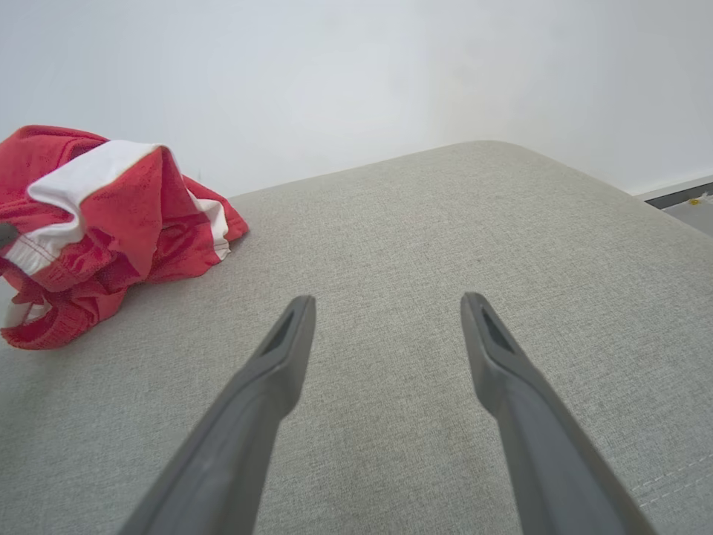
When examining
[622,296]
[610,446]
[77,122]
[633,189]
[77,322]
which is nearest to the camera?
[610,446]

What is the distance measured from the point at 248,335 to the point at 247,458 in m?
0.20

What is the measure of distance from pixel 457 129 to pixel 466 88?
0.07 meters

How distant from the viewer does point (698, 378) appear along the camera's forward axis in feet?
0.56

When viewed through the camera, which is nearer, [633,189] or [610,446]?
[610,446]

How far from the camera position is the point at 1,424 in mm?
238

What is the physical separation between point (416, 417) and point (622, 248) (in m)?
0.21

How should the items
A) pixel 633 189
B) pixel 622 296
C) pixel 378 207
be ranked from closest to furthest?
1. pixel 622 296
2. pixel 378 207
3. pixel 633 189

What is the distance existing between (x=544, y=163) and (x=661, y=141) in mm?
558

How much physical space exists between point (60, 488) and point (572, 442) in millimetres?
261

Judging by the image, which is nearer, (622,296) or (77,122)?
(622,296)

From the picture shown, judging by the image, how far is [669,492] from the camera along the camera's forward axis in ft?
0.46

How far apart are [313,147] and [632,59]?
63.0cm

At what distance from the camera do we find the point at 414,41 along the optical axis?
24.03 inches

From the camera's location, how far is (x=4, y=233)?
233 millimetres

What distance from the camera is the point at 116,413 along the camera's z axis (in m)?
0.23

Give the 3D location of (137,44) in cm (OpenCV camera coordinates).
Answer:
(-31.6, -32.3, 57.7)

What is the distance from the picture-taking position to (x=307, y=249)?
32.7cm

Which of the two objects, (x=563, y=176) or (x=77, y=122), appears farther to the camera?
(x=77, y=122)

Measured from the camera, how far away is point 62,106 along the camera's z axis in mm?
600

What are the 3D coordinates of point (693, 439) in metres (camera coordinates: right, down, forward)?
(0.167, 0.085, 0.151)

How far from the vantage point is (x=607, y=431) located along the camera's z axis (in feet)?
0.53

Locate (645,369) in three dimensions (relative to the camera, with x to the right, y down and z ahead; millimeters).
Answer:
(161, 57, 179)
